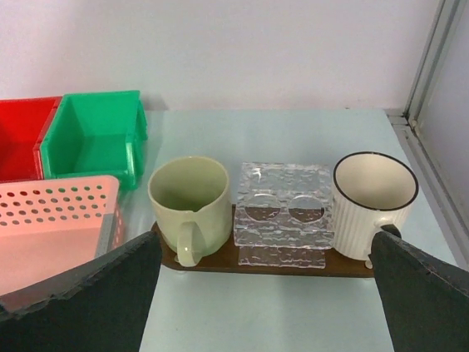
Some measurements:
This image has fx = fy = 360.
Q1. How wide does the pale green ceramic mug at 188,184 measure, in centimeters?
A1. About 7.9cm

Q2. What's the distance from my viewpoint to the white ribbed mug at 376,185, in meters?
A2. About 0.419m

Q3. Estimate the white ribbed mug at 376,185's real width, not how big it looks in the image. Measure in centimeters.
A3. About 7.5cm

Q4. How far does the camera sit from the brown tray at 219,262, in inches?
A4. About 16.3in

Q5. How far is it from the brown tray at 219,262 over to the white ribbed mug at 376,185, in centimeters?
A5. About 20.3cm

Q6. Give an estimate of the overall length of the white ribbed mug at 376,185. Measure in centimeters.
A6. About 12.2cm

